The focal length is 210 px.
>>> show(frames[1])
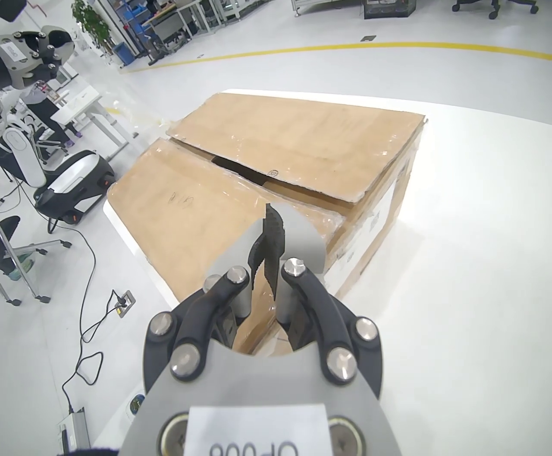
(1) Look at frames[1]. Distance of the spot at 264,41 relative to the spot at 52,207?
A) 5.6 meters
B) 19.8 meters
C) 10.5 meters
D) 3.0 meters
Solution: D
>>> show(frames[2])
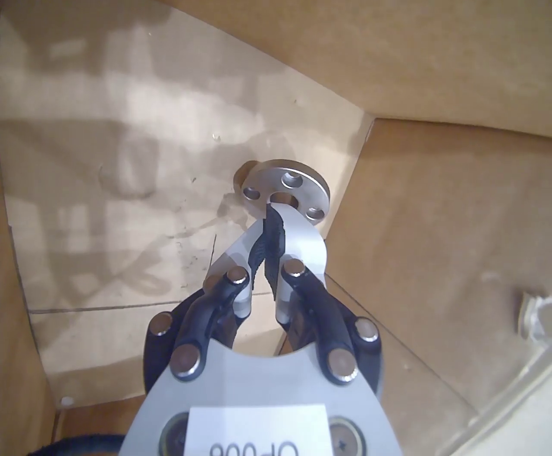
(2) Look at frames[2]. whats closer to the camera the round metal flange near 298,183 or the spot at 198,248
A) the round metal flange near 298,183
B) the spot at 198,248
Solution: A
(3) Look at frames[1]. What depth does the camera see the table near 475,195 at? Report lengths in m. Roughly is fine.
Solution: 0.3 meters
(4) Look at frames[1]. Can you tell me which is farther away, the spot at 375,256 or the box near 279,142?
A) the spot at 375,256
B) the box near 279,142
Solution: A
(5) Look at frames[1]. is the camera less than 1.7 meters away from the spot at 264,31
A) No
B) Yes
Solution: A
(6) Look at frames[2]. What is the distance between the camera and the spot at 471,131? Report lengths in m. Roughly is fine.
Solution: 0.1 meters
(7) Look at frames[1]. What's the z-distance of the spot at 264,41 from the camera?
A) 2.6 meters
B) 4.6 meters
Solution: A
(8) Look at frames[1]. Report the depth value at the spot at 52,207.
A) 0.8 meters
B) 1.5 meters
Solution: B
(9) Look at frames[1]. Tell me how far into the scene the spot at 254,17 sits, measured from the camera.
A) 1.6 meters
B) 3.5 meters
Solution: B
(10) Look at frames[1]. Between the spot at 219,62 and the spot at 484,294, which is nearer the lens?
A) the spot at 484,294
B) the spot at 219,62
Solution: A
